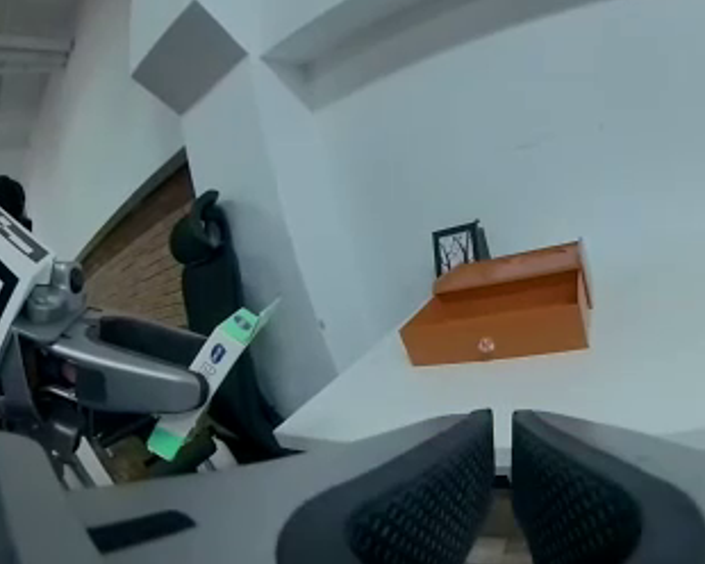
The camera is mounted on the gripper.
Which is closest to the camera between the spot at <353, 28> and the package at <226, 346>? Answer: package at <226, 346>
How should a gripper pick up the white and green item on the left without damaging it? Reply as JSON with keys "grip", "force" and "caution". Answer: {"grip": "pinch it across its narrow sides", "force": "light", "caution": "avoid crushing it or bending the open flap"}
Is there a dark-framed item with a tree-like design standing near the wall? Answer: Yes, a dark frame with a branching tree design stands near the wall.
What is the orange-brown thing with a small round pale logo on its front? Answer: It is an open box with its lid raised.
